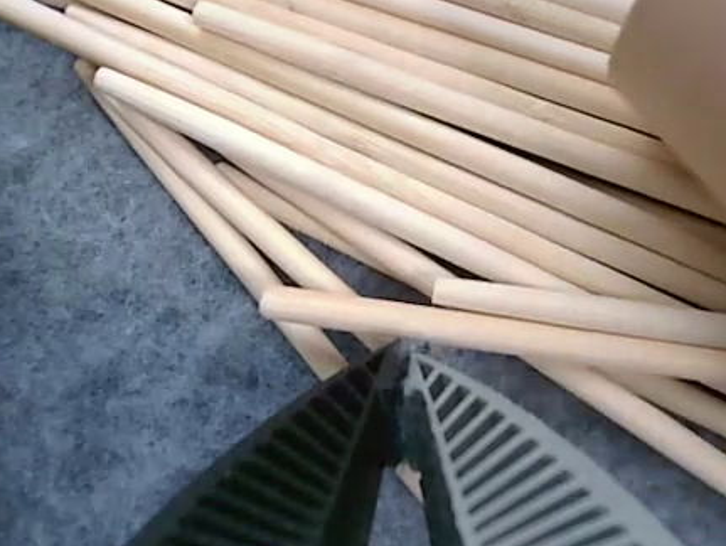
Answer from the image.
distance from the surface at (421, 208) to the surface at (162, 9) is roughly 2.3 inches
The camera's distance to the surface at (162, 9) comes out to 5.3 inches.
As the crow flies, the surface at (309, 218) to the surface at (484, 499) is 2.5 inches.
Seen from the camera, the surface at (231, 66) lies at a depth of 5.3 inches.
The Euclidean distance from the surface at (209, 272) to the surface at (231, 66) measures 1.5 inches.
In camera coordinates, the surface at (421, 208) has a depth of 5.0 inches.
